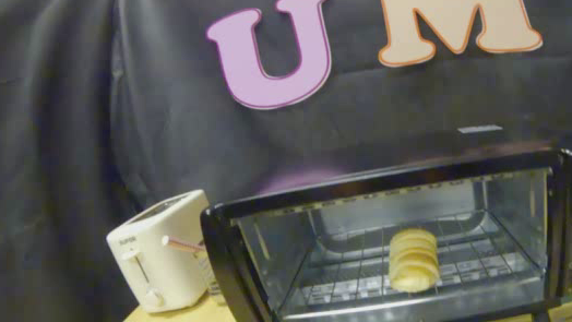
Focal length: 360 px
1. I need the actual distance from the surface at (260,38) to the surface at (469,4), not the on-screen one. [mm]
Around 452 millimeters.
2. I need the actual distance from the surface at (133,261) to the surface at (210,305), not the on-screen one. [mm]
Around 152 millimeters.
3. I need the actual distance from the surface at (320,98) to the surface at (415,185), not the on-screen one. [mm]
Around 559 millimeters.
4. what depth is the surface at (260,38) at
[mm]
About 783 millimeters from the camera.
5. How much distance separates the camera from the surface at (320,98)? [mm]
I'd say 759 millimeters.
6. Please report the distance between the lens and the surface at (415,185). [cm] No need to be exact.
Depth: 23 centimeters.
